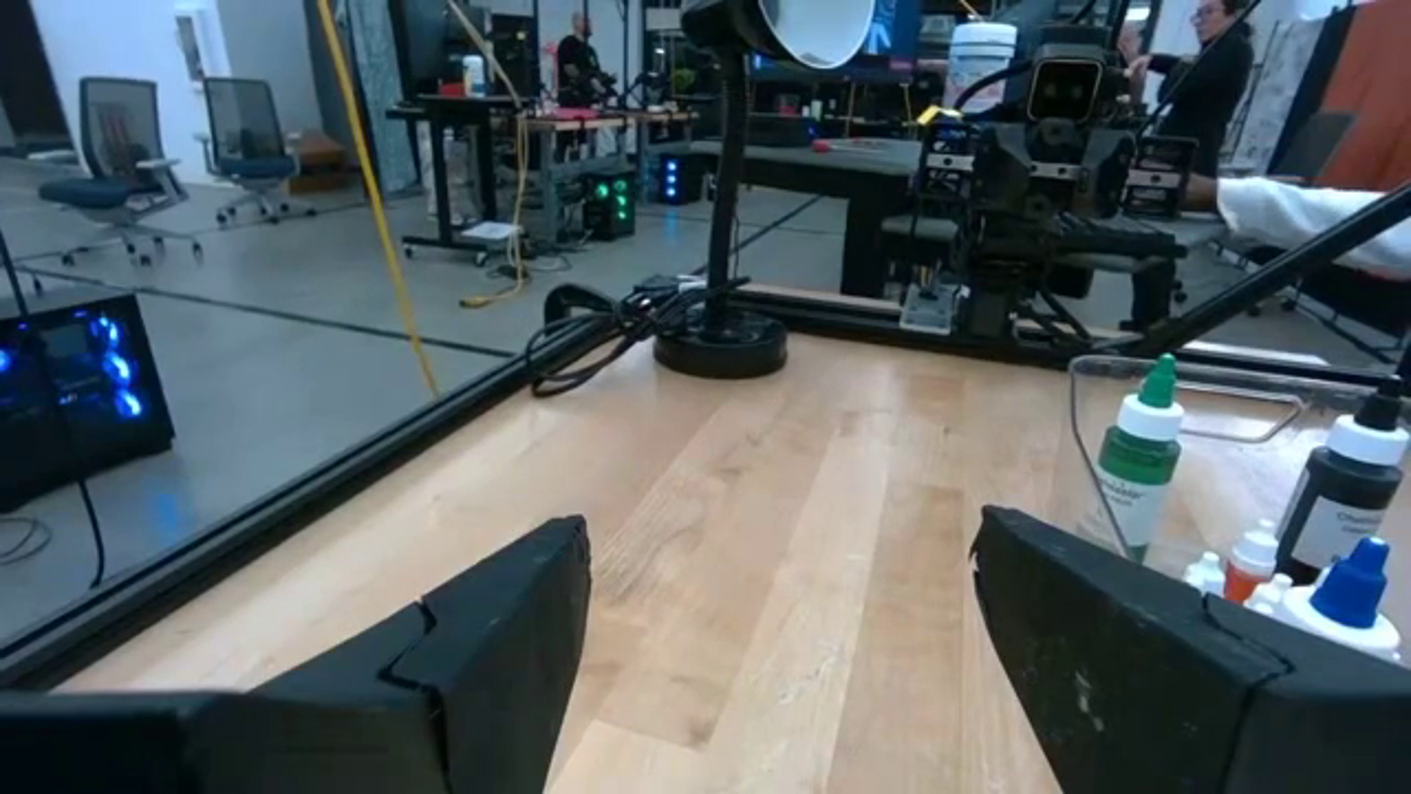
The longest side of the green bottle at (1138,455) is approximately 4 inches.
